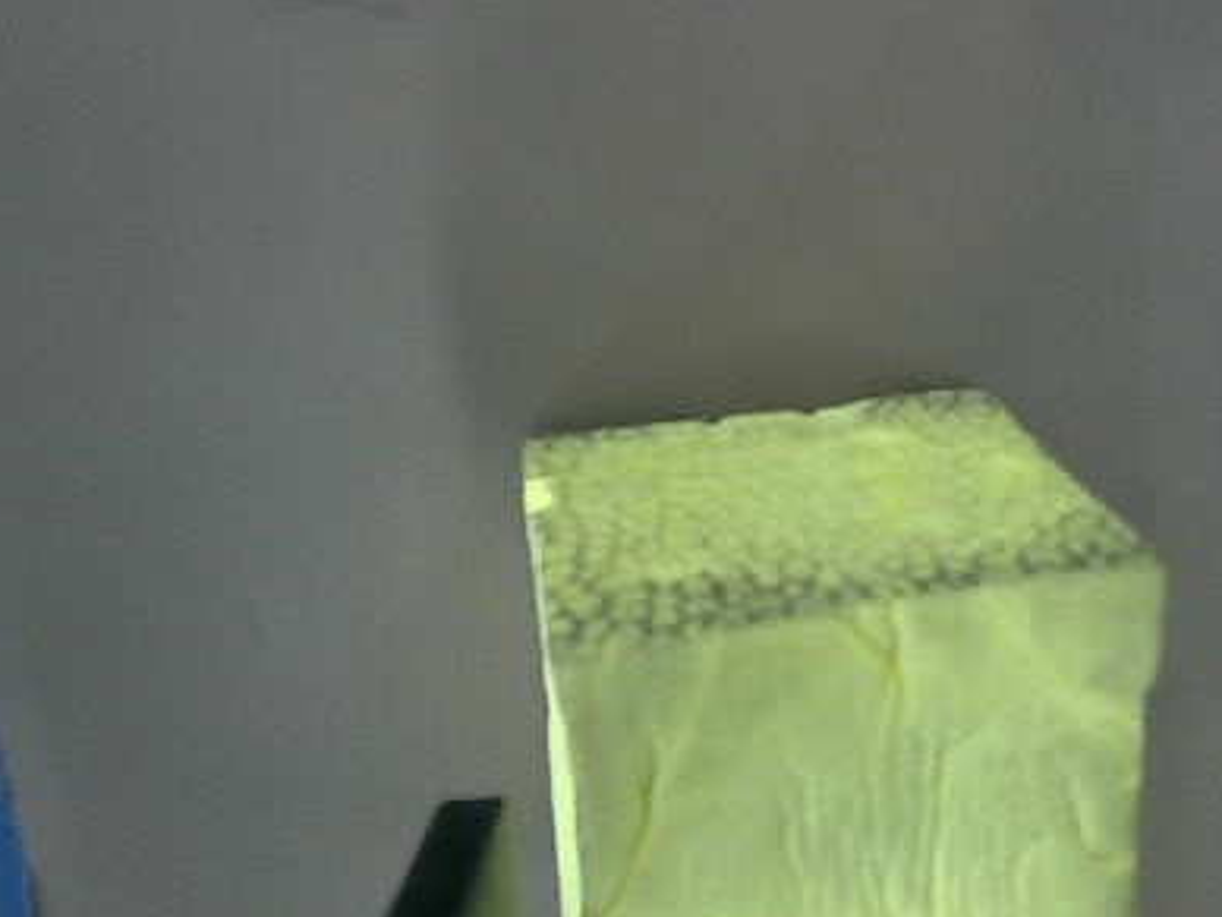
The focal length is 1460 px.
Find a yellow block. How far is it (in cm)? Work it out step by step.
Pixel: (855, 638)
Opposite edges: (552, 734), (1141, 734)
Span in pixels = 1141 - 552 = 589 px
True span ≈ 5.6 cm
Depth = focal length * true span / span in pixels = 1460 * 5.6 / 589 = 13.9 cm
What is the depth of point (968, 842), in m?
0.139
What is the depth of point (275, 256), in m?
0.171
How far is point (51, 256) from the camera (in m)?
0.166
